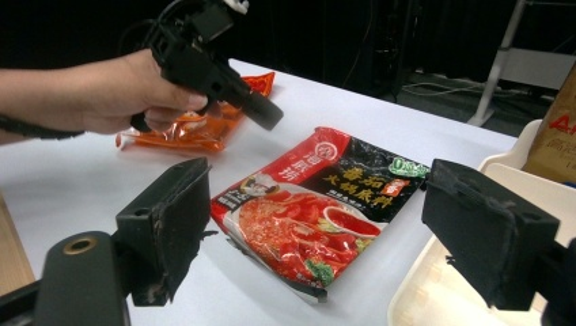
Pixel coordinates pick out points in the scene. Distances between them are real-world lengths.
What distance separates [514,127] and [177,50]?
180.5 cm

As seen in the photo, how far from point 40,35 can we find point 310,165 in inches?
38.86

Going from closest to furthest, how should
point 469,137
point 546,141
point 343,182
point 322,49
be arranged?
1. point 546,141
2. point 343,182
3. point 469,137
4. point 322,49

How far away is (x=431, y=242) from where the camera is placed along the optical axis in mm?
207

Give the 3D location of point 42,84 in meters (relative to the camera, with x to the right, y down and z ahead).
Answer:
(-0.212, -0.068, 0.255)

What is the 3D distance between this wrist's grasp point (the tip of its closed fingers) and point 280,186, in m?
0.196

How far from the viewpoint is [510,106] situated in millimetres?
1686

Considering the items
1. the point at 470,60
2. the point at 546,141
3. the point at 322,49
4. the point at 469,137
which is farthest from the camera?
the point at 470,60

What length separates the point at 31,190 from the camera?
36.8 cm

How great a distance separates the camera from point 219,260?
268 millimetres

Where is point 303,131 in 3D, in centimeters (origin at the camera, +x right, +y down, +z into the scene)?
(2.4, -4.7, 43.9)

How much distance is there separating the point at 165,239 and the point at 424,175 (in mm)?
292

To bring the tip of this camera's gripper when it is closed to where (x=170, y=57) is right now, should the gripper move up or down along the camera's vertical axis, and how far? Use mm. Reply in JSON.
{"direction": "up", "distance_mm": 95}

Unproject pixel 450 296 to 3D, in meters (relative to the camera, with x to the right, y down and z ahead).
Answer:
(0.124, 0.102, 0.223)

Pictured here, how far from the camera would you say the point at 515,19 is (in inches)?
50.66

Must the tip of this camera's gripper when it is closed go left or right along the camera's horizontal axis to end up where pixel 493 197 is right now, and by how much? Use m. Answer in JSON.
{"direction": "right", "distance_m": 0.042}

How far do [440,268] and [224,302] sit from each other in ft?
0.580

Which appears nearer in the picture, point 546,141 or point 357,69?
point 546,141

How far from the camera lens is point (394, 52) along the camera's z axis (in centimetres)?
176.9

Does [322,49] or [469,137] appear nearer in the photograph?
[469,137]

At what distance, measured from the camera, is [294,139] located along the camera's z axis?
0.422 meters

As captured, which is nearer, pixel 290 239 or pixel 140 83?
pixel 290 239

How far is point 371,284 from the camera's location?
0.239 m

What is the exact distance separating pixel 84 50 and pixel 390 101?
1586 millimetres

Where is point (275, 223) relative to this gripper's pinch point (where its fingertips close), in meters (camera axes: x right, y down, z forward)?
(-0.019, 0.045, 0.137)

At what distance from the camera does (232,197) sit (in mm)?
299

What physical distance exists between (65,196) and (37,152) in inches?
5.76
